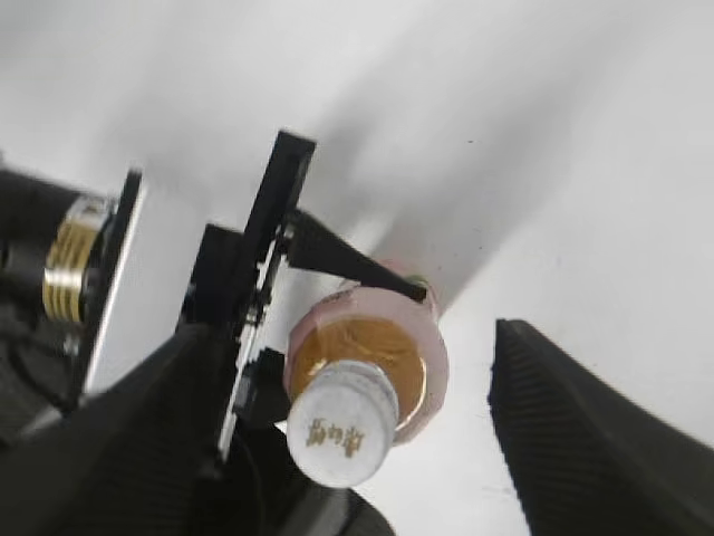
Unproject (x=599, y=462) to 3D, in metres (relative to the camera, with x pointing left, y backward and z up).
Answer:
(-0.031, -0.072, -0.028)

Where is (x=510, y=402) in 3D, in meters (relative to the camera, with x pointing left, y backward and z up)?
(-0.029, -0.108, -0.030)

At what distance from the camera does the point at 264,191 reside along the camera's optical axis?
0.791 ft

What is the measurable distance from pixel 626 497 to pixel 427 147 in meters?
0.309

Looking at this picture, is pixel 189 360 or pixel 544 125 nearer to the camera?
pixel 189 360

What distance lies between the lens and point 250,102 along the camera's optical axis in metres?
0.370

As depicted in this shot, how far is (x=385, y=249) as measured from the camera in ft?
1.203

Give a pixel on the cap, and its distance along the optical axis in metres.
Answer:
(340, 432), 0.150 metres

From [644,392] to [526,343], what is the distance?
0.986ft

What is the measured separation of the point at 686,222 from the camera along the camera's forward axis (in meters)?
0.343

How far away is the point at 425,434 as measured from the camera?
371 millimetres

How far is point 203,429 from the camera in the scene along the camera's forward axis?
11.2 centimetres

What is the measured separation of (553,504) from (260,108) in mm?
327

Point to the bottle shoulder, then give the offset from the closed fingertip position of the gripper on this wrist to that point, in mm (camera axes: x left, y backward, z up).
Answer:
[379, 351], offset (-8, -68, -10)

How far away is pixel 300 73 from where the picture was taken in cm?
36.6

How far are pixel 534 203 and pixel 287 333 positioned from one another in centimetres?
18.7

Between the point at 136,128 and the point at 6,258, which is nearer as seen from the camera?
the point at 6,258

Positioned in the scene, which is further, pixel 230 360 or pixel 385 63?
pixel 385 63

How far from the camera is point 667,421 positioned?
0.352 metres
